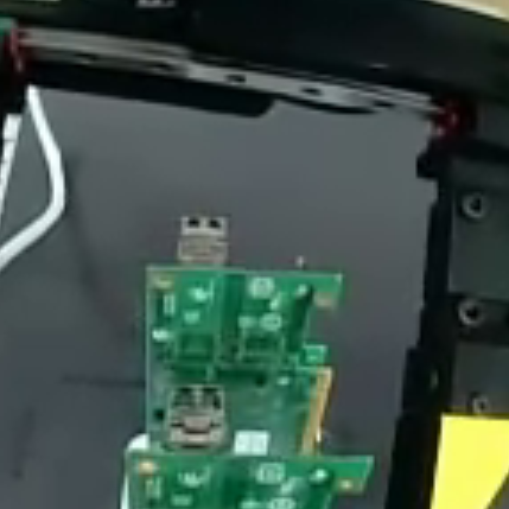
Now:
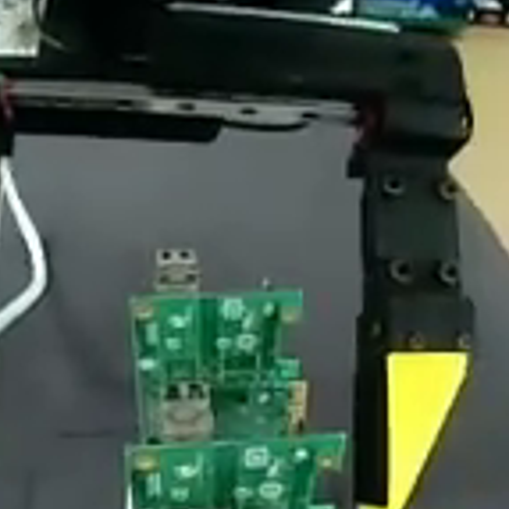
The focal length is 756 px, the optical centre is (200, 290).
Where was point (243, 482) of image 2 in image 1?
[253, 495]
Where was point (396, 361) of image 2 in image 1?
[453, 425]
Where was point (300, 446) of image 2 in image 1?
[320, 467]
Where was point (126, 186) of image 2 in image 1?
[158, 113]
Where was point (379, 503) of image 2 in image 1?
out of view
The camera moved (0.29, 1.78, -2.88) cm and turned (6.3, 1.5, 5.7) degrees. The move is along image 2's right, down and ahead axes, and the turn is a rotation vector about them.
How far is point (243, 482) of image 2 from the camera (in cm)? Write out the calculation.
Match in image 1: (253, 495)
Lens distortion: too large to triangulate
Depth by eye ≈ 22.3 cm
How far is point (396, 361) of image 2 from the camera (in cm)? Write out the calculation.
Match in image 1: (453, 425)
Lens distortion: too large to triangulate
Depth by eye ≈ 15.6 cm
